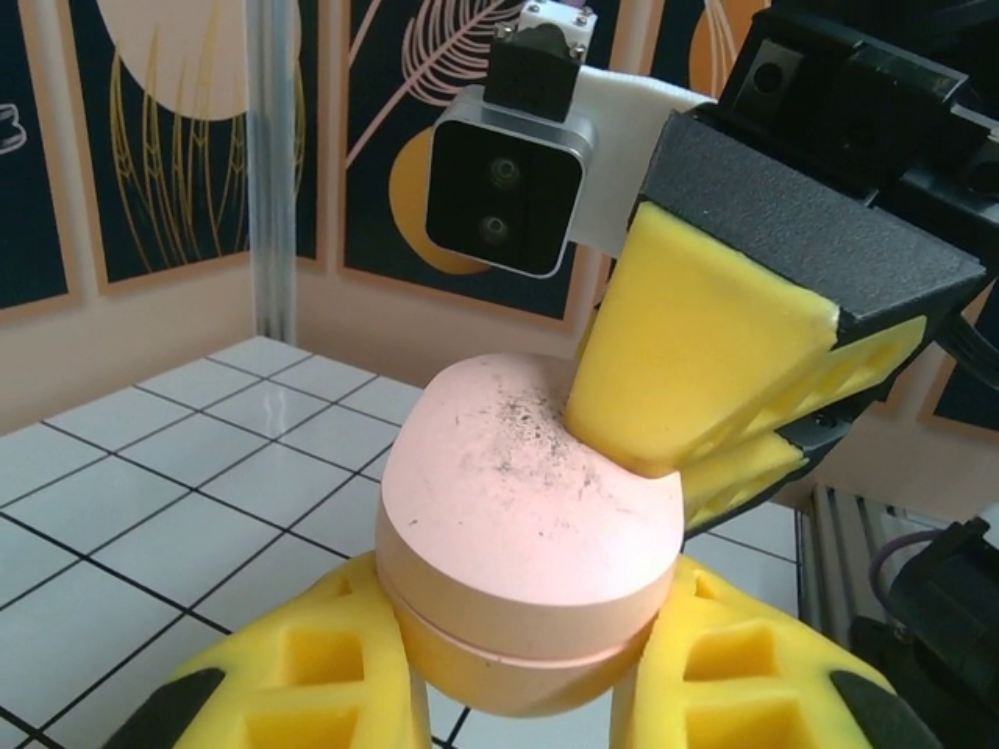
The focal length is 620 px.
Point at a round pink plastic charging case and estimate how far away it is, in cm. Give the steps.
Position in the image: (525, 553)
Edges: (381, 496), (671, 576)
Size in pixels = √((671 - 381)² + (576 - 496)²) = 301 px
Physical size ≈ 3.5 cm
Depth = focal length · physical size / size in pixels = 620 · 3.5 / 301 = 7.2 cm
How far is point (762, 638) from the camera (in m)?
0.068
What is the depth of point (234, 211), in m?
0.778
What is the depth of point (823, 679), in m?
0.060
